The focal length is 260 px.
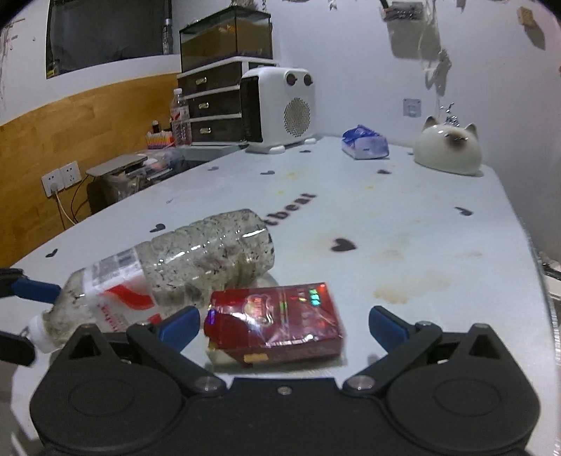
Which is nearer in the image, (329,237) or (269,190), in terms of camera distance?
(329,237)

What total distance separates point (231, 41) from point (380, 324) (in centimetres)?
87.2

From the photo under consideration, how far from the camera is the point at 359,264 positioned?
0.824 feet

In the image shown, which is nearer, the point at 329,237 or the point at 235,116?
the point at 329,237

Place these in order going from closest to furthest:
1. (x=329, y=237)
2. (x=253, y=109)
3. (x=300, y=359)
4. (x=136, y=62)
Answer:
(x=300, y=359) → (x=329, y=237) → (x=253, y=109) → (x=136, y=62)

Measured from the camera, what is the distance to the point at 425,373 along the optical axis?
5.4 cm

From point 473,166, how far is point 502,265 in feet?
1.189

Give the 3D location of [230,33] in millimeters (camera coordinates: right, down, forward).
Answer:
(-177, -659, 611)

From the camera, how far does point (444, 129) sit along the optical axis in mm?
467

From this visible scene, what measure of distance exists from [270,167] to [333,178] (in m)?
0.152

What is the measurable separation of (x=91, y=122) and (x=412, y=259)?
3.784 ft

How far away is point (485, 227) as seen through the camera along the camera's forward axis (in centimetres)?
29.4

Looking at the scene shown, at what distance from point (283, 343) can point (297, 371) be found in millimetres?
25

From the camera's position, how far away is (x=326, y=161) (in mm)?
565

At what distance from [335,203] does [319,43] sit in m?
0.677

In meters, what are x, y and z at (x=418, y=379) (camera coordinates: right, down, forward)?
(0.033, 0.034, 0.053)

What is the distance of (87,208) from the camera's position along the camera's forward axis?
83.4 centimetres

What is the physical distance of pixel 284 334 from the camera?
157mm

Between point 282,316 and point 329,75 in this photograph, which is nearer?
point 282,316

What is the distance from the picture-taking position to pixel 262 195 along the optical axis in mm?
415

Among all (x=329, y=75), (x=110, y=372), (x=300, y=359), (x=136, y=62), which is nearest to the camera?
(x=110, y=372)

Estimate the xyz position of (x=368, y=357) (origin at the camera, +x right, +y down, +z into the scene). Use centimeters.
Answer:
(5.6, 7.9, 16.2)

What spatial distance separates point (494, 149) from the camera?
21.26 inches
